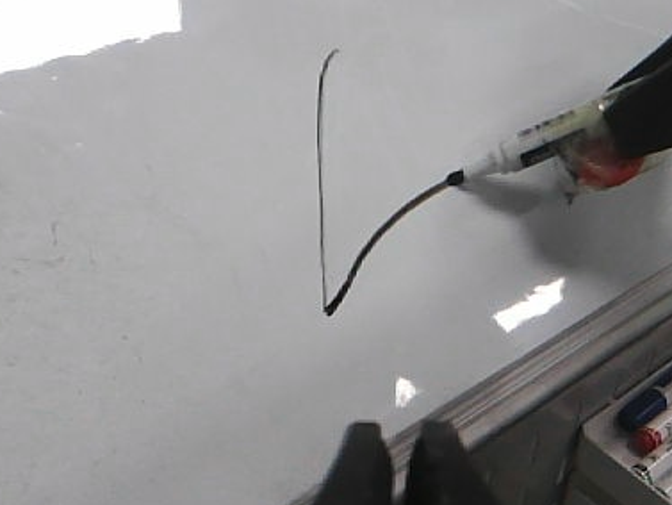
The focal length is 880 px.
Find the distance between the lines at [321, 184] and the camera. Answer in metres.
I'd say 0.317 metres.
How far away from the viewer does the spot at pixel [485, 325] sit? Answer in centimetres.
Somewhere near 34.0 centimetres.
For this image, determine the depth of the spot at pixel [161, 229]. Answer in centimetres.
About 28.1 centimetres.
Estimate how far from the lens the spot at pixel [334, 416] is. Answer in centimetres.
29.4 centimetres from the camera.
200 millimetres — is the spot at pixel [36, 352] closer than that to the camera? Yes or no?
no
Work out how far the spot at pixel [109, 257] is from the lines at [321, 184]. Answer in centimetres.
Approximately 8.2 centimetres.
